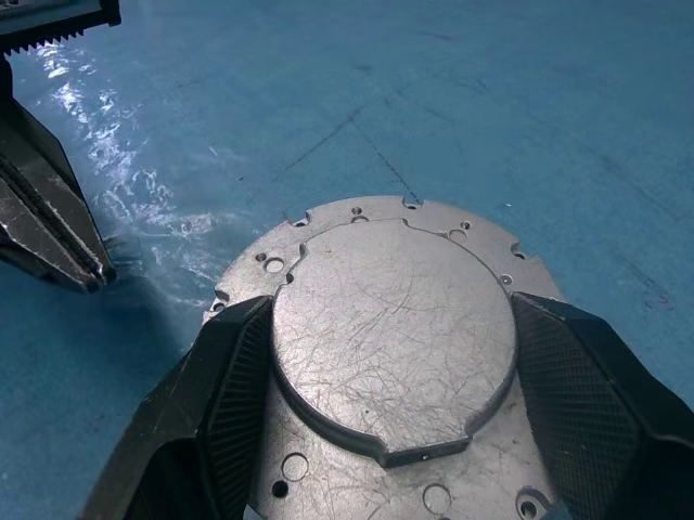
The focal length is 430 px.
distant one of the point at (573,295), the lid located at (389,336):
the point at (573,295)
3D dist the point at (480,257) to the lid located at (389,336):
37 millimeters
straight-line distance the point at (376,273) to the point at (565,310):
41 millimeters
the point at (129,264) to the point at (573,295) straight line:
173 millimeters
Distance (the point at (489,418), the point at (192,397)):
57 millimeters
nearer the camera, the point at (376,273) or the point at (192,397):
the point at (192,397)
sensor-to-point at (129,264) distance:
177 millimeters
